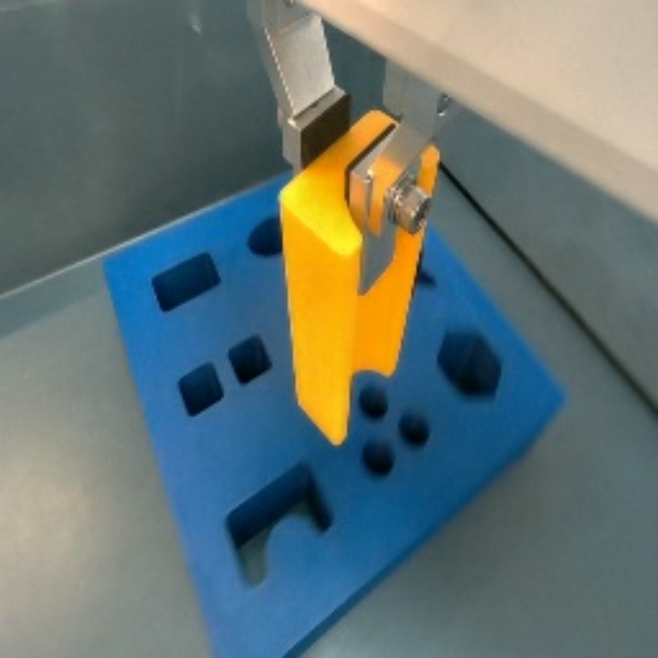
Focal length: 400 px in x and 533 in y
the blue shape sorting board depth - 20.7 centimeters.
